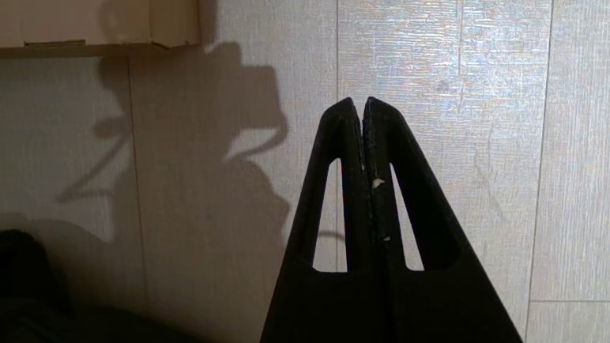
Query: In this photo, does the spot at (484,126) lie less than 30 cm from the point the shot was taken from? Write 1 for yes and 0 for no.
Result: 0
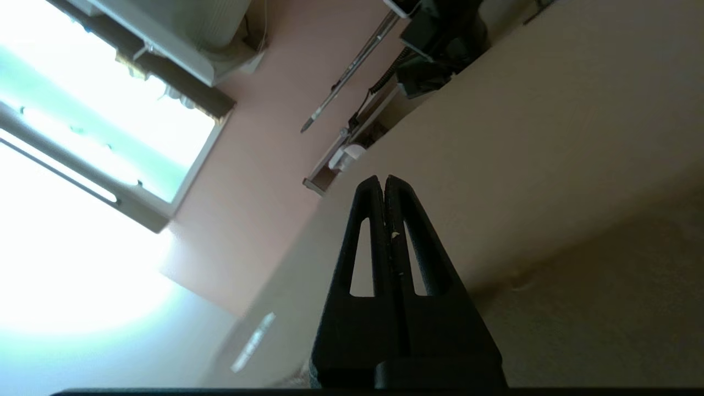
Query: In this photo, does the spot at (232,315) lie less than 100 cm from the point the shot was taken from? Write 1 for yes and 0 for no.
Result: 0
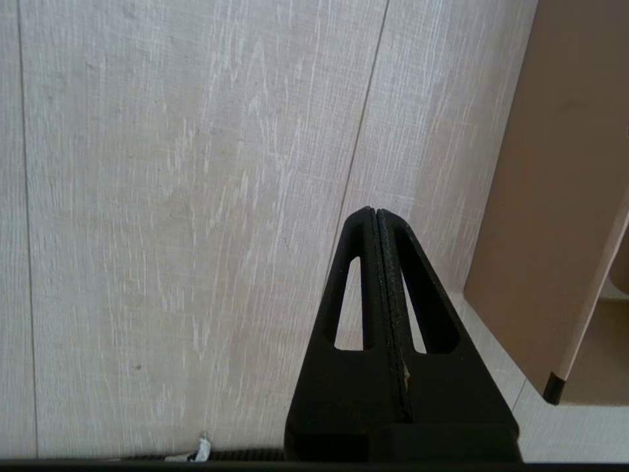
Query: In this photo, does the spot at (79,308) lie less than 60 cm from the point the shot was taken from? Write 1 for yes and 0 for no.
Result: 1
